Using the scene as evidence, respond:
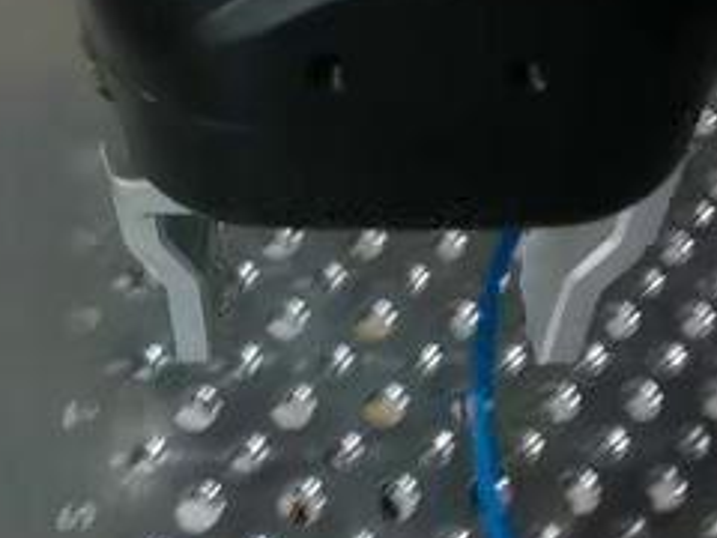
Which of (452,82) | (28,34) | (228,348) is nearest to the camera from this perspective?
(452,82)

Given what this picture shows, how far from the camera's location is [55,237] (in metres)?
0.195

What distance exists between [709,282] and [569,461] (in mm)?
66

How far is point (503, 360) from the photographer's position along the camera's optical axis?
0.206m

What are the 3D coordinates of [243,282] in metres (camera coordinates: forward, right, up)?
(0.200, -0.026, -0.003)

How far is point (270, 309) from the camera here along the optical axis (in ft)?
0.651

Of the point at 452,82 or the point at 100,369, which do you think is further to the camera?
the point at 100,369

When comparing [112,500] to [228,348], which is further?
[228,348]

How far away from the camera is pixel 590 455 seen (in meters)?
0.200

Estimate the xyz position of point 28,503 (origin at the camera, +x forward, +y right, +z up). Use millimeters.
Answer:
(167, -62, -44)

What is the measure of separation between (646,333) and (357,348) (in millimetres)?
72

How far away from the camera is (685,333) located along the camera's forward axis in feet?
0.729

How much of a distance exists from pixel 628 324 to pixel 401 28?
153mm

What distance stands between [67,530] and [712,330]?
0.509 ft

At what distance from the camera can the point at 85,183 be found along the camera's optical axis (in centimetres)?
20.3

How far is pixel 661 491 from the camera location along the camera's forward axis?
200 millimetres

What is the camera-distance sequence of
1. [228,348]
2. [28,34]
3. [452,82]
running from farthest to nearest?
1. [28,34]
2. [228,348]
3. [452,82]

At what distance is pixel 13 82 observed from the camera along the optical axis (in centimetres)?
21.2

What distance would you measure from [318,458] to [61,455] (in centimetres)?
5.1

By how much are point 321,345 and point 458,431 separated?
3.5cm

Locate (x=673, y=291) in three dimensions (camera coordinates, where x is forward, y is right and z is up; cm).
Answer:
(22.7, 7.7, -0.6)

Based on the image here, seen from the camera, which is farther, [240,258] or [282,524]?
[240,258]

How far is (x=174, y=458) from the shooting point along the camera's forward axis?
0.177 meters
